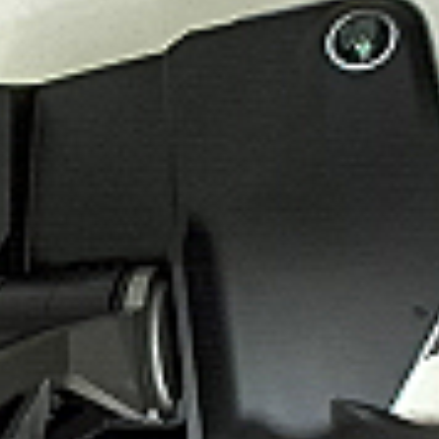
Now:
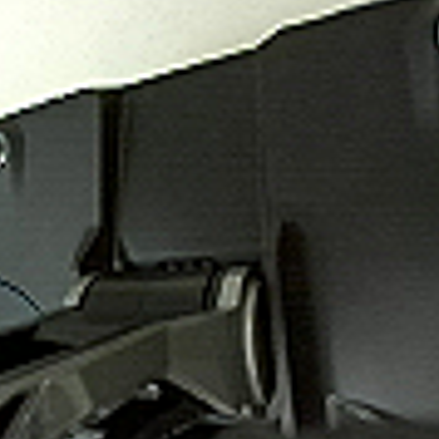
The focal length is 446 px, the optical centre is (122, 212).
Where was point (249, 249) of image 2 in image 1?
[158, 250]
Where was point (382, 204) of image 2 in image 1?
[280, 205]
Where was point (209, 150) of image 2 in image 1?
[121, 151]
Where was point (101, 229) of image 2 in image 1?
[9, 233]
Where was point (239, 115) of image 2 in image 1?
[150, 117]
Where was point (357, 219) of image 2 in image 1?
[258, 219]
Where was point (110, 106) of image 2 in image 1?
[23, 102]
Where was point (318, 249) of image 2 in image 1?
[222, 249]
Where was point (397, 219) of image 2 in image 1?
[293, 219]
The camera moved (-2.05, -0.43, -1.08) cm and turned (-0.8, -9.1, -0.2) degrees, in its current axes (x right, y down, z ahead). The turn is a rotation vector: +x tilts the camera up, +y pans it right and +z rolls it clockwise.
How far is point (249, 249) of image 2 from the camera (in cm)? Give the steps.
Same point in image 1: (158, 250)
Lens distortion: small
Corrected for the turn = (158, 250) rotated by (0.8, 9.1, 0.2) degrees = (231, 245)
Shift in x = 231 - 249 = -18 px
Pixels from centre = 231 - 122 = 109 px
Depth = (focal length · move right - pixels from centre · move ahead) / shift = (446 · (-2.05) - 109 · (-1.08)) / (-18) = (-914.3 - (-117.72)) / (-18) = -796.58 / (-18) = 44.3 cm
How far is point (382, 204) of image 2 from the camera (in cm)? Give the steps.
Same point in image 1: (280, 205)
Lens distortion: small
Corrected for the turn = (280, 205) rotated by (0.8, 9.1, 0.2) degrees = (365, 199)
Shift in x = 365 - 382 = -17 px
Pixels from centre = 365 - 122 = 243 px
Depth = (focal length · move right - pixels from centre · move ahead) / shift = (446 · (-2.05) - 243 · (-1.08)) / (-17) = (-914.3 - (-262.44)) / (-17) = -651.86 / (-17) = 38.3 cm
